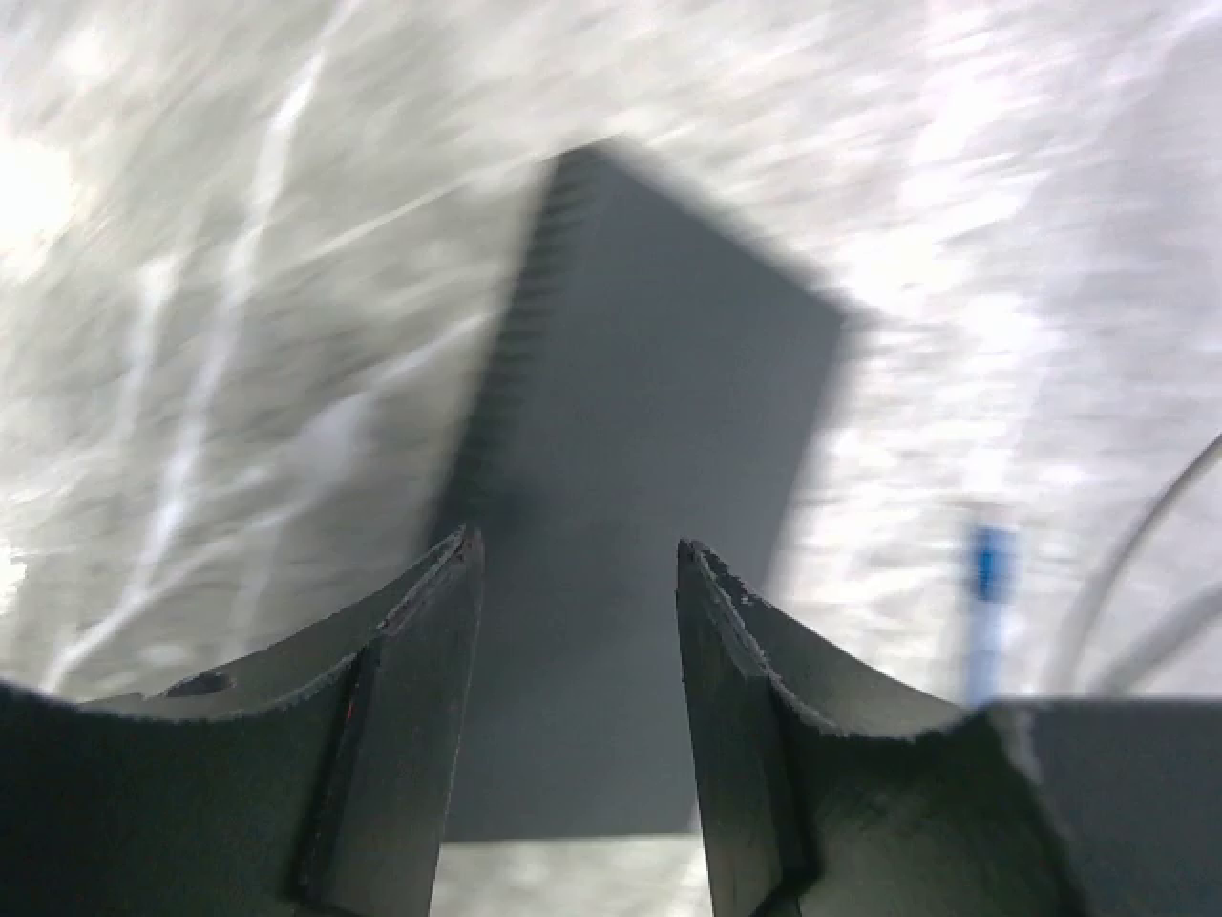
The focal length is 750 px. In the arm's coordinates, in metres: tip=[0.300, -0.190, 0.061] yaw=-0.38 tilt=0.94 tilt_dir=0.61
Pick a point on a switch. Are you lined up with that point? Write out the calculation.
Switch: at (659, 497)
Going straight down, the gripper lands at: (533, 535)
Error right in the image: about 0.035 m
Error up in the image: about 0.005 m
Image right, in the arm's axes = (cos(yaw), sin(yaw)) = (cos(-0.38), sin(-0.38)) = (0.929, -0.371)
Image up, in the arm's axes = (-sin(yaw), cos(yaw)) = (0.371, 0.929)
Move = error right * image right + error up * image up = 0.035 * (0.929, -0.371) + 0.005 * (0.371, 0.929) = (0.034, -0.008) m
Target = tip + move = (0.300, -0.190) + (0.034, -0.008) = (0.334, -0.198) m
Distance to move = sqrt(0.034^2 + (-0.008)^2) = 0.035 m
Lined up (within 0.02 m)? 0.035 >= 0.02, so no
